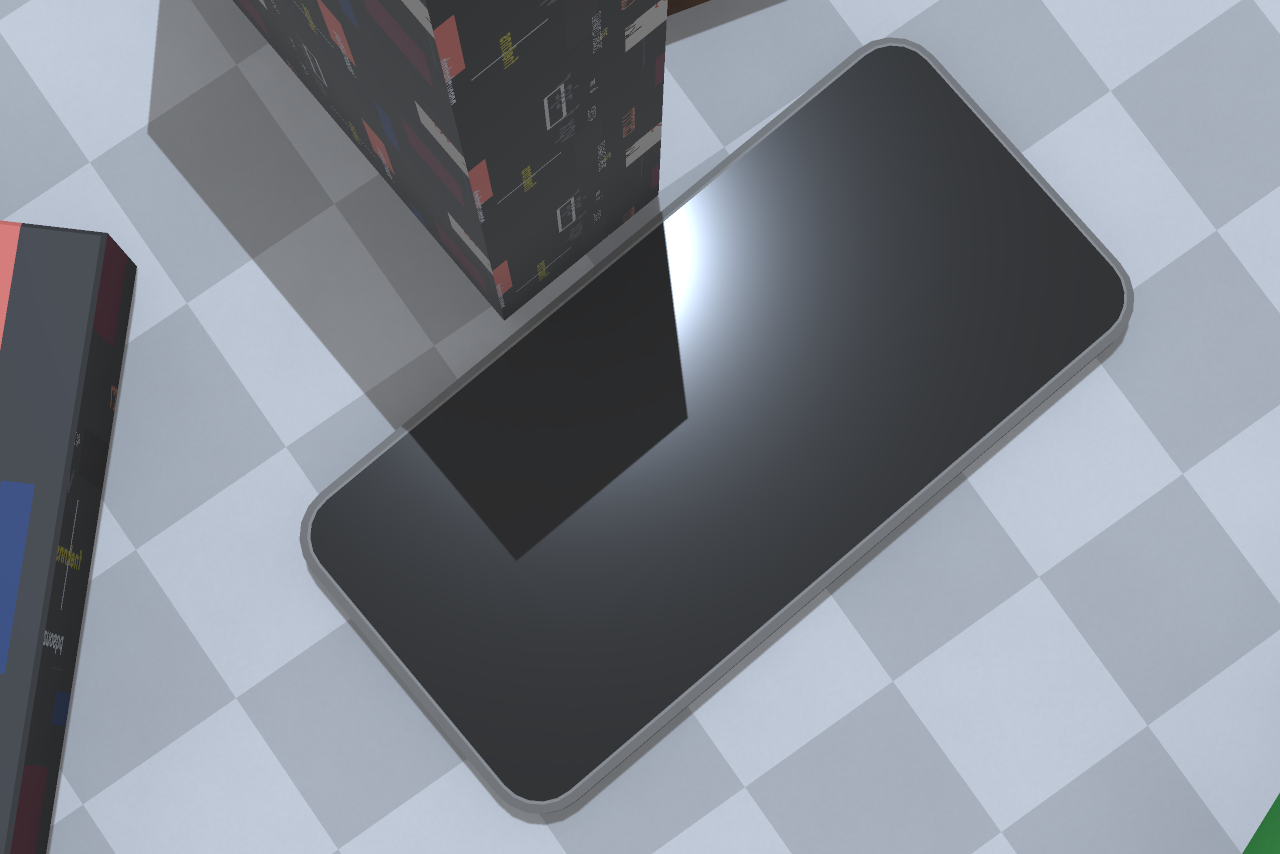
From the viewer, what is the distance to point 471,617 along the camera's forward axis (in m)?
0.41

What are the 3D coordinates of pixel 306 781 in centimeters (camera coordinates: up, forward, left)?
(-6.0, 41.8, 5.7)

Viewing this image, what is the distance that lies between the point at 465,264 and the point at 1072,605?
0.12 meters

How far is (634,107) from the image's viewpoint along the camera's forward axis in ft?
1.21

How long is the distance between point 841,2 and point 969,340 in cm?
6.7

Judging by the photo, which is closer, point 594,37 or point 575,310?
point 594,37

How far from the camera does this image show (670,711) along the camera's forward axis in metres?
0.41

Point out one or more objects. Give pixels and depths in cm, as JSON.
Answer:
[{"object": "phone", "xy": [715, 423], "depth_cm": 42.0}]

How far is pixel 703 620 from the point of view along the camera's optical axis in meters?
0.41

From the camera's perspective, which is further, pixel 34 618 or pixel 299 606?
pixel 299 606

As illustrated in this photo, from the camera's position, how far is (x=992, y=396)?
421 mm

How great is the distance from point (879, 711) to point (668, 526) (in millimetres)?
48

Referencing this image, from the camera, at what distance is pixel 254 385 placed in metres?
0.43

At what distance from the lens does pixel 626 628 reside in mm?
414

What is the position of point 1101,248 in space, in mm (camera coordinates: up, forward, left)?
(31, 426, -80)

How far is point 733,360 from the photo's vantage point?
1.384ft

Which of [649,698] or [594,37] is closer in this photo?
[594,37]

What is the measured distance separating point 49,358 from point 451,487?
0.07 m
